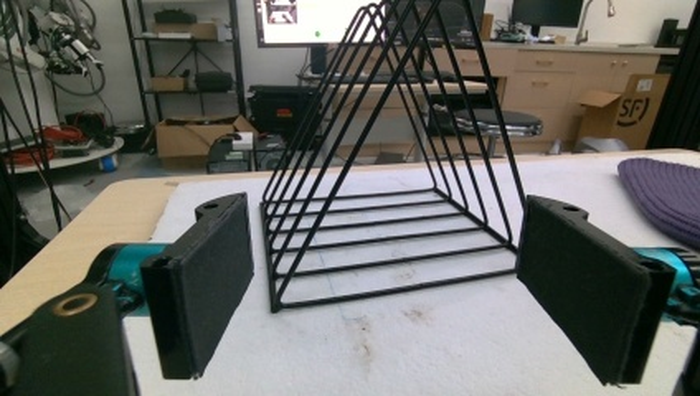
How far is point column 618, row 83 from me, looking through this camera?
approx. 289.2 cm
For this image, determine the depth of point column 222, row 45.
approx. 290.4 cm
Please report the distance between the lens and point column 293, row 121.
approx. 279.7 cm
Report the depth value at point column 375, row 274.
approx. 25.4 cm
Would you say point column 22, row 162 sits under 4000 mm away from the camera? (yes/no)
yes
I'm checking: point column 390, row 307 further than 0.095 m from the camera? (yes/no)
yes
